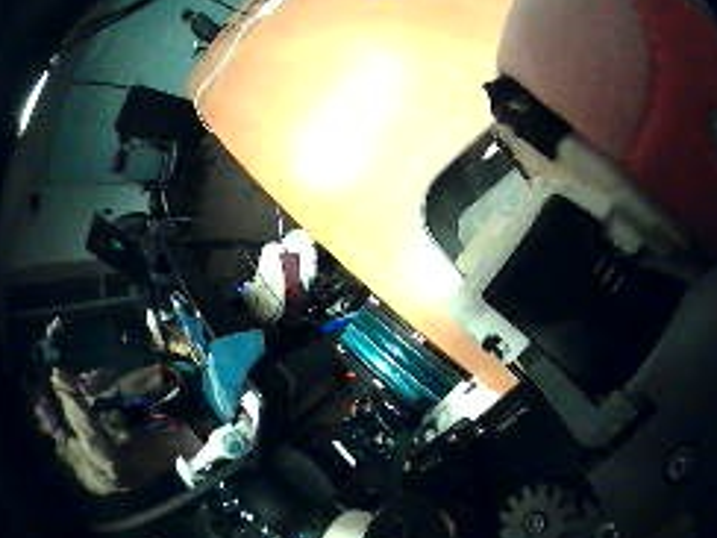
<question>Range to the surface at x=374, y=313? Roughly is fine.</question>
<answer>Around 42 cm</answer>
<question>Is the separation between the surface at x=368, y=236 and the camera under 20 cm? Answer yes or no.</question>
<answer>No</answer>
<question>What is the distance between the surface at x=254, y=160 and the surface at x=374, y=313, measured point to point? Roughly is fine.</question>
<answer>Around 52 cm</answer>
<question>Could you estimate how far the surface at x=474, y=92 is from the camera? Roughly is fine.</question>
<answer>Around 26 cm</answer>
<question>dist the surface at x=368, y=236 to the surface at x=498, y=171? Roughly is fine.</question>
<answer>Around 23 cm</answer>
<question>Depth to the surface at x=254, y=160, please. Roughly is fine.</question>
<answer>Around 55 cm</answer>
